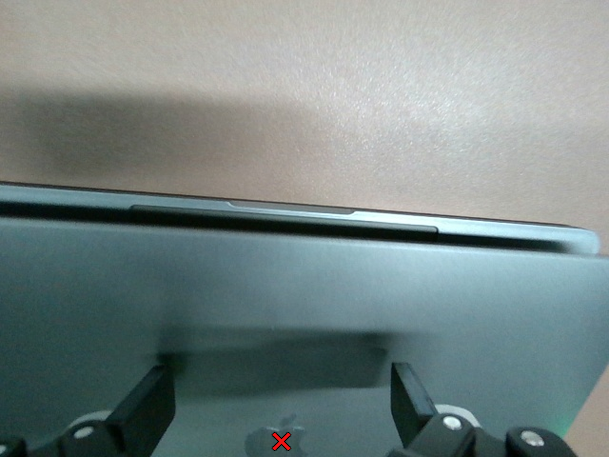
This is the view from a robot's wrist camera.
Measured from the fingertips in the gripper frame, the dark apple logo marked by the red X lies 0.1 in to the left, 1.4 in down and 0.2 in forward.
